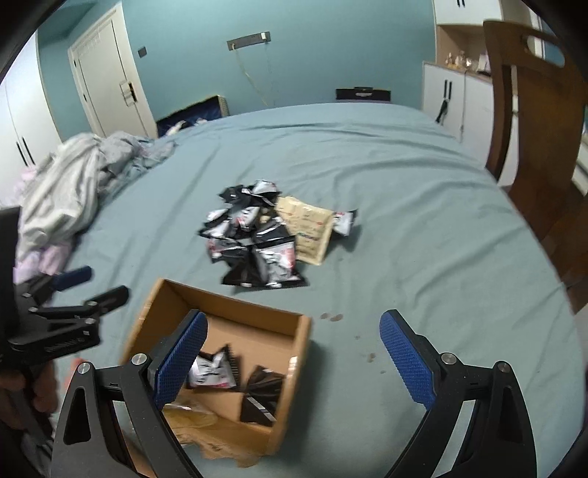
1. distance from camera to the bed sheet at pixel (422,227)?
32.3cm.
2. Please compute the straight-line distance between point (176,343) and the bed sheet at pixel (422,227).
36.1cm.
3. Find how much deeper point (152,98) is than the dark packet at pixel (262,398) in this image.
124.5cm.
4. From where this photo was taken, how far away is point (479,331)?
20.2cm.
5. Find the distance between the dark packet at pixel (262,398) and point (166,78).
223.6cm.
